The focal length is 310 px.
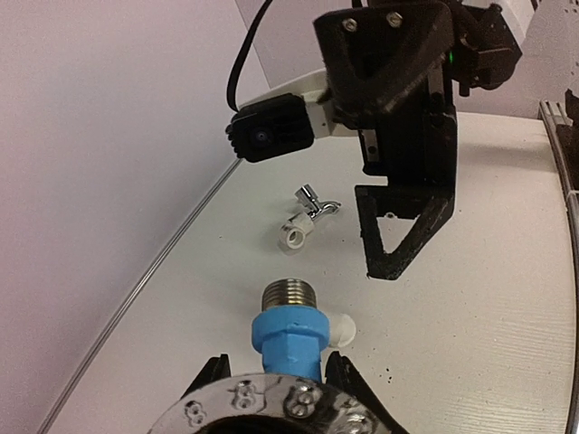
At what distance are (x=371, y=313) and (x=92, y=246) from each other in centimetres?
49.4

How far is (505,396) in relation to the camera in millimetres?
238

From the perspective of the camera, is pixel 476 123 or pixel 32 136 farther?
pixel 476 123

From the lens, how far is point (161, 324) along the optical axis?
1.565 ft

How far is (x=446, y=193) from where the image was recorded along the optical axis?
6.87 inches

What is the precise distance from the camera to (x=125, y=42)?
0.486m

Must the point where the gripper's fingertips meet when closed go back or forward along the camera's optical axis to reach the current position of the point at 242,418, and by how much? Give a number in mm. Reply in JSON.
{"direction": "back", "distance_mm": 34}

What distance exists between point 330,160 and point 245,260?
11.00 inches

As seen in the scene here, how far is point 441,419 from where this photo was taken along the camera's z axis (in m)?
0.253

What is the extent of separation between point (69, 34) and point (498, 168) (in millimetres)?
808

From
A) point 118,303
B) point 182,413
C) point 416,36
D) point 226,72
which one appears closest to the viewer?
point 182,413

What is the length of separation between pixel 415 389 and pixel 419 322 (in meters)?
0.087

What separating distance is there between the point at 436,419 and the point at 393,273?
251mm

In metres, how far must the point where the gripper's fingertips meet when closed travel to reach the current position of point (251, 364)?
0.329

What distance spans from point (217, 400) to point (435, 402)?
0.324m

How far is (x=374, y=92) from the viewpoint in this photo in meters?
0.087

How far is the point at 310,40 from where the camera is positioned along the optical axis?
2.316 ft

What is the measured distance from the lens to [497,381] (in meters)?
0.255

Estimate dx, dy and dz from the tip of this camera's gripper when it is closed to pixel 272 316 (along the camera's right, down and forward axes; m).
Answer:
(-0.003, -0.017, 0.004)

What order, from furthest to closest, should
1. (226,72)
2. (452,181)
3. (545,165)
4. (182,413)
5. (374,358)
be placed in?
(226,72) > (545,165) > (374,358) > (452,181) > (182,413)

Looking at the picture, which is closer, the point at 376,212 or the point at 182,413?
the point at 182,413

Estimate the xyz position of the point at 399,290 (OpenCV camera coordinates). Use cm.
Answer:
(15.9, 10.7, 38.8)

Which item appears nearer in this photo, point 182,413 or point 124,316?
point 182,413

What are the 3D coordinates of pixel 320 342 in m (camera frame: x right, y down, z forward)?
(0.013, 0.043, 0.096)

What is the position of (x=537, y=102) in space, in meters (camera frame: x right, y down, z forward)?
(0.591, -0.252, 0.509)

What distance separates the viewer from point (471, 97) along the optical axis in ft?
1.933

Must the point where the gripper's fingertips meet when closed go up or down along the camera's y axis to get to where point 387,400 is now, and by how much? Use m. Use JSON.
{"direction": "down", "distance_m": 0.164}
